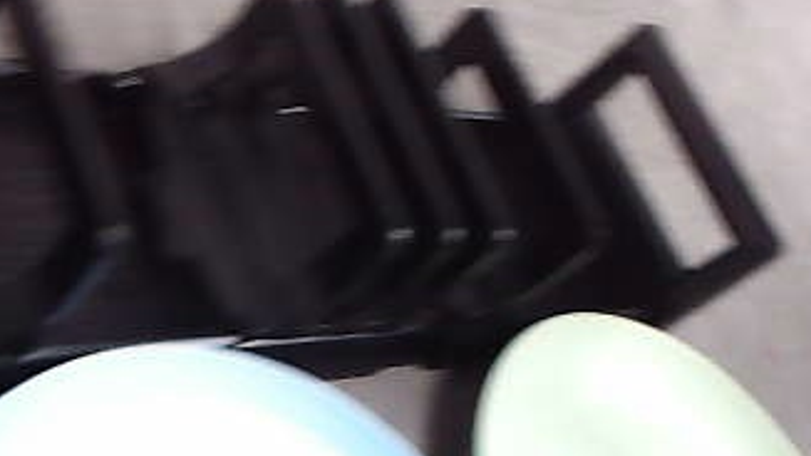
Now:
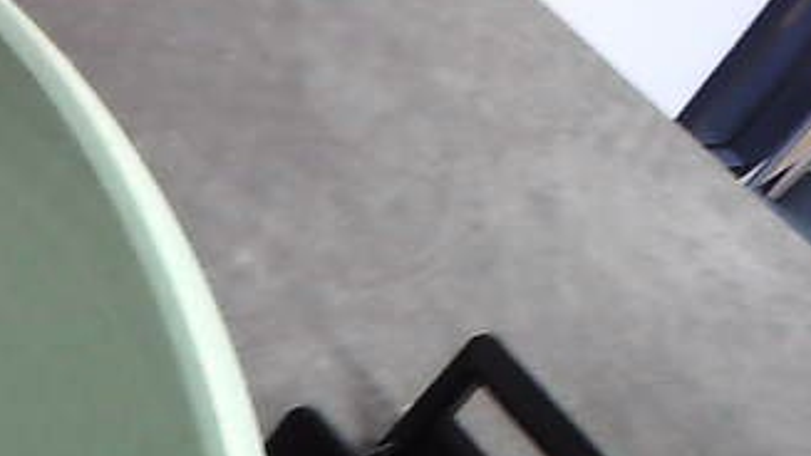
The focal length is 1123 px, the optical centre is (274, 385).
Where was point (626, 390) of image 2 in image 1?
[760, 174]
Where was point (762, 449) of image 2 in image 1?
out of view
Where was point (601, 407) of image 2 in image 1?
hidden
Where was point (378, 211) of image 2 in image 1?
out of view
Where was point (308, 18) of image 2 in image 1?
out of view
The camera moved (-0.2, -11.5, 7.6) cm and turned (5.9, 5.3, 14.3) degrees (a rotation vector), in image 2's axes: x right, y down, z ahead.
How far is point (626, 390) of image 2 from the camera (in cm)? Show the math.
Match in image 1: (760, 174)
Lens distortion: small
Corrected for the turn = (760, 174) rotated by (-5.9, -5.3, -14.3) degrees = (585, 201)
Disparity in y = 201 - 390 = -189 px
Pixels from centre = 201 - 385 = -184 px
Depth = (focal length * move down - pixels from centre * move ahead) / disparity = (1123 * (-11.5) - (-184) * 7.6) / (-189) = (-12914.5 - (-1398.4)) / (-189) = -11516.1 / (-189) = 60.9 cm
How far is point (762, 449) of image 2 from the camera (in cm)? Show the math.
Match in image 1: out of view, so can't triangulate
Depth ≈ 64.0 cm
